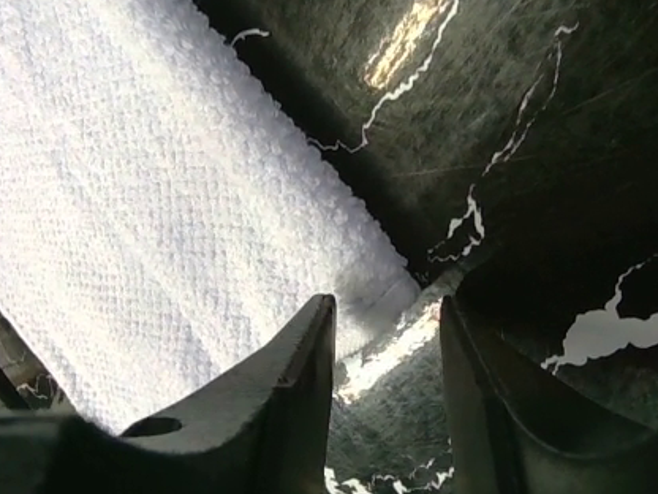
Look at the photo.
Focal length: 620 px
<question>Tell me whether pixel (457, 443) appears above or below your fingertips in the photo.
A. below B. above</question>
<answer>A.</answer>
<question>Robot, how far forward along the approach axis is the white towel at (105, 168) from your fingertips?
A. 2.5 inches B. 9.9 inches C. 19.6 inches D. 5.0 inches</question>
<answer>A.</answer>
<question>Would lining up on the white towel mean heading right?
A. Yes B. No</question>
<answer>B.</answer>
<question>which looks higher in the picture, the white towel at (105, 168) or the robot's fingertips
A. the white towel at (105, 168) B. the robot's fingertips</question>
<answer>A.</answer>
